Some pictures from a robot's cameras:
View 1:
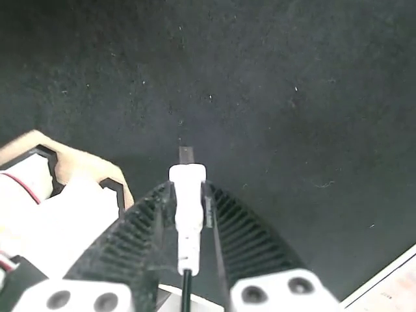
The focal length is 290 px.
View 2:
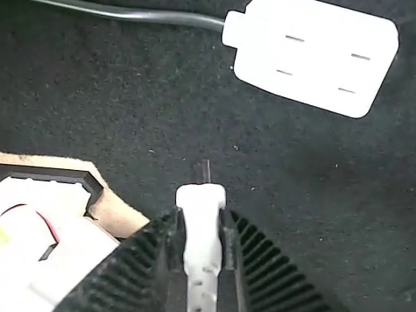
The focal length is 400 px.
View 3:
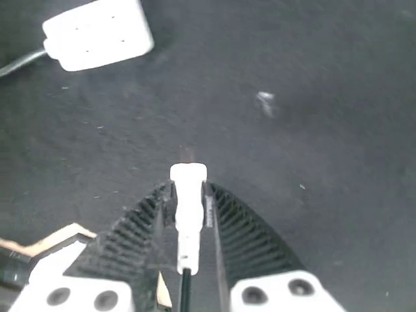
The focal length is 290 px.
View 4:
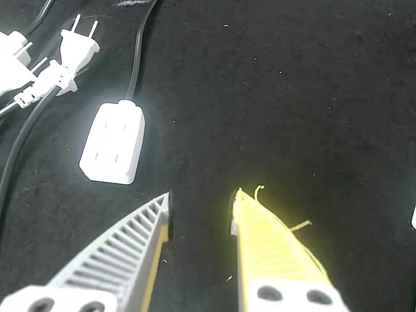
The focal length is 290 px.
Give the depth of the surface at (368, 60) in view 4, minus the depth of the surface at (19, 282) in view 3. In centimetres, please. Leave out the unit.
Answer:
-3.8
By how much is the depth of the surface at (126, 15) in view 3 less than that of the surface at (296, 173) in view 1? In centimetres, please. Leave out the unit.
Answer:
7.4
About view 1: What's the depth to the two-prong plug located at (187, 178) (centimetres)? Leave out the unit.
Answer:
13.6
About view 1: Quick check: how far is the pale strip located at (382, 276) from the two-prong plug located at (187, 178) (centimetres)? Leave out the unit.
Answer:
24.8
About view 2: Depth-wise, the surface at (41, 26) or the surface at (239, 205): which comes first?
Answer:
surface at (41, 26)
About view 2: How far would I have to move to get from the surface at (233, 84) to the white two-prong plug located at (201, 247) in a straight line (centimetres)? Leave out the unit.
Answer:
7.1
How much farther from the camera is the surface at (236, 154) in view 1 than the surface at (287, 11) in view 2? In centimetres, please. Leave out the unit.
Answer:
8.4
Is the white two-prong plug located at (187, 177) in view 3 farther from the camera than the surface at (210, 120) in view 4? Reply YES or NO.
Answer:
NO.
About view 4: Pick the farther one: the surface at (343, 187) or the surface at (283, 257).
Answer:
surface at (343, 187)
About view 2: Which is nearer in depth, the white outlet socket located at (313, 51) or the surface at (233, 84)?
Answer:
white outlet socket located at (313, 51)
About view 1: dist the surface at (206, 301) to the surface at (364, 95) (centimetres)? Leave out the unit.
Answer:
23.6
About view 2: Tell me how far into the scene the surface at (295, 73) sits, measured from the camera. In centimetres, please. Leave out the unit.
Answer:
14.2
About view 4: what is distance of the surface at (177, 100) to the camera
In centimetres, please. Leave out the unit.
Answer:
21.5
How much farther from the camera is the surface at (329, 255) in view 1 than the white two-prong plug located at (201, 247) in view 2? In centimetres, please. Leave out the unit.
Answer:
13.6
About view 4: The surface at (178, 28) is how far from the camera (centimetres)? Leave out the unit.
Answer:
24.3
